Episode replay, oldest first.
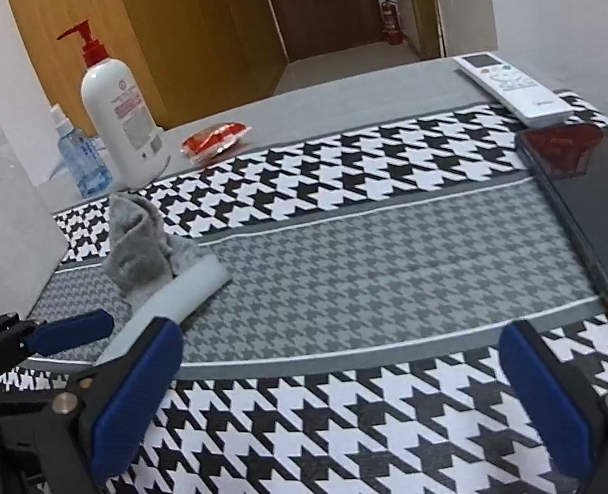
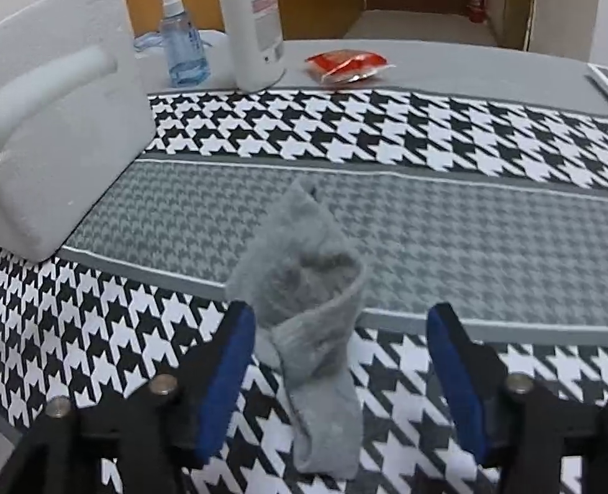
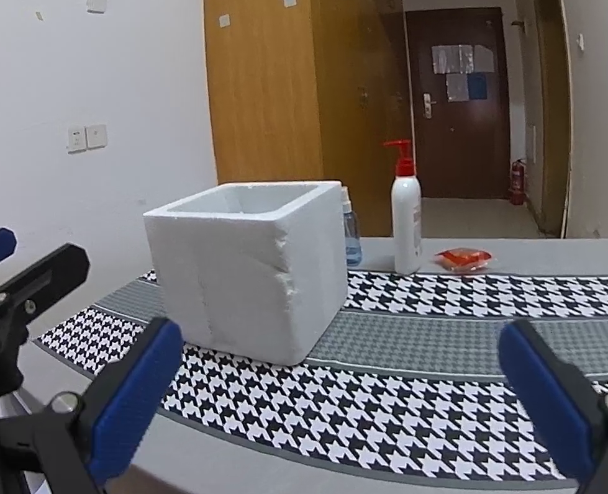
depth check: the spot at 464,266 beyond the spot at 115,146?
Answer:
no
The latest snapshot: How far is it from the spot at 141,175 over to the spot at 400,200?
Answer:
It comes to 125.0 cm.
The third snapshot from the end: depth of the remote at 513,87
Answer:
It's 28.5 cm away.
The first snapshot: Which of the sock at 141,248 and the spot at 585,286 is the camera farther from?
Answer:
Probably the sock at 141,248.
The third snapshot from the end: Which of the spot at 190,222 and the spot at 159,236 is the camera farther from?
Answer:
The spot at 190,222 is further away.
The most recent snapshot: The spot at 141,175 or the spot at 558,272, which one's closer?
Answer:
The closer one is the spot at 558,272.
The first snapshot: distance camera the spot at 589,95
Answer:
105.1 cm, roughly.
